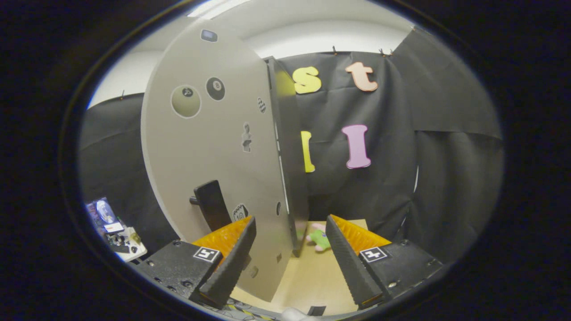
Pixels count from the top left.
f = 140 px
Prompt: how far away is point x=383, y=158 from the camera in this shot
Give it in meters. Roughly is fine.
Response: 0.79 m.

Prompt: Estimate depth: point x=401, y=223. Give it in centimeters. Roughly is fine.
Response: 80 cm.

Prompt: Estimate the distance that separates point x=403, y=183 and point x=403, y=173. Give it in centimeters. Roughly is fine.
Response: 9 cm.

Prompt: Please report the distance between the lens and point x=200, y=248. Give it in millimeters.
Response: 65 mm.

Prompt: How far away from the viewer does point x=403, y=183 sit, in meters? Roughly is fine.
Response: 0.76 m.

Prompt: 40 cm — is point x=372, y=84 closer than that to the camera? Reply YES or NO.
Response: NO.

